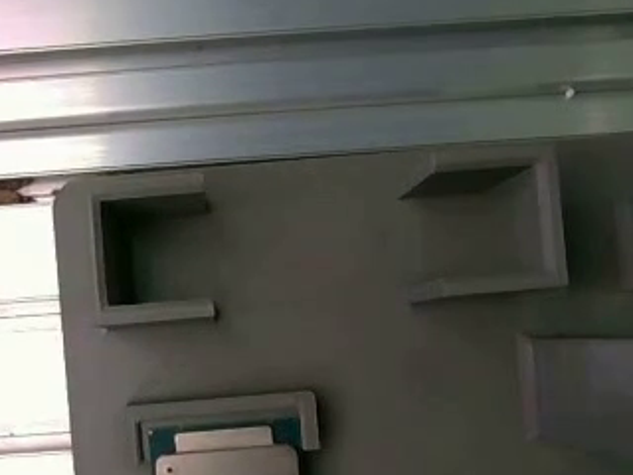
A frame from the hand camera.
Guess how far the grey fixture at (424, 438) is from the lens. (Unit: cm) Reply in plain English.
Looks like 24.6 centimeters.
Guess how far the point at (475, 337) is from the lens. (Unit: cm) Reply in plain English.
Looks like 25.2 centimeters.
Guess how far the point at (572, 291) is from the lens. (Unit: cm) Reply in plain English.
Looks like 25.9 centimeters.
